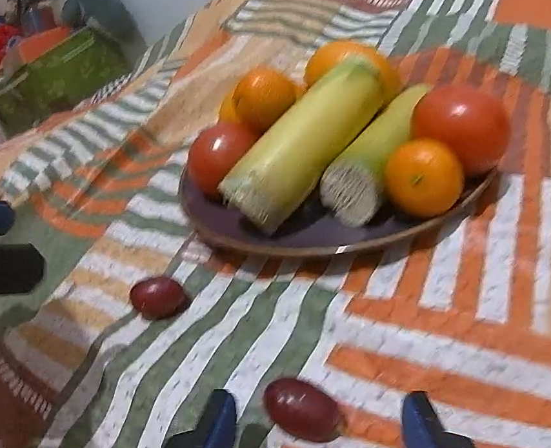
[request] Compared with the dark plate at 392,235, is the cloth at 521,328 closer to the camera?
[reply] Yes
[request] Which lies at the greater depth: the green box at 64,70 or point 529,59?
[reply] That's the green box at 64,70.
[request] whether point 102,152 is farther from the viewer than point 431,1
[reply] No
[request] Along the viewing direction, how far away is point 350,136?
[reply] It's roughly 20.3 centimetres from the lens.
